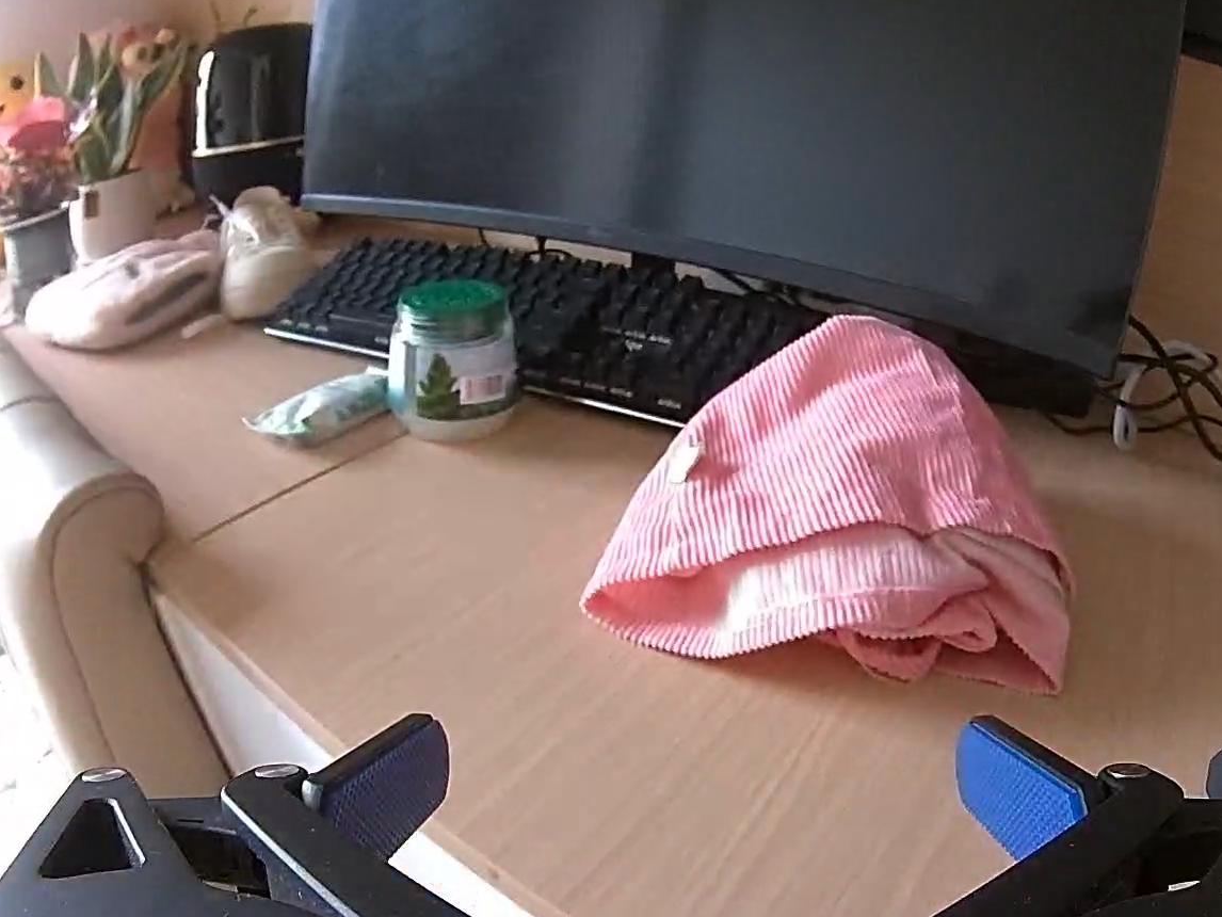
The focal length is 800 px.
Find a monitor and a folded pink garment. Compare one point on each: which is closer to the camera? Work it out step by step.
Monitor: at (753, 71), depth ≈ 42.6 cm
Folded pink garment: at (838, 509), depth ≈ 31.6 cm
Depths: 31.6 < 42.6
Closer to the camera: folded pink garment
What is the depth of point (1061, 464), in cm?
49.0
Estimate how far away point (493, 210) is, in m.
0.553
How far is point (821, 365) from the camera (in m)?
0.388
